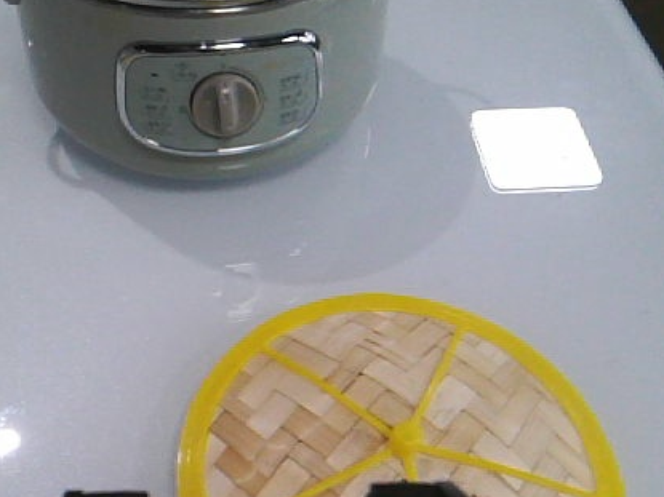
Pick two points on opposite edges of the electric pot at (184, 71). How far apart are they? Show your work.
Actual size ≈ 22.4 cm
Edges: (32, 71), (376, 71)
Apparent size = 376 - 32 = 344 px
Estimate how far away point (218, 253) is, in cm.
50.7
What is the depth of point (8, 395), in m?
0.444
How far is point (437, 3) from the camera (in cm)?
67.3
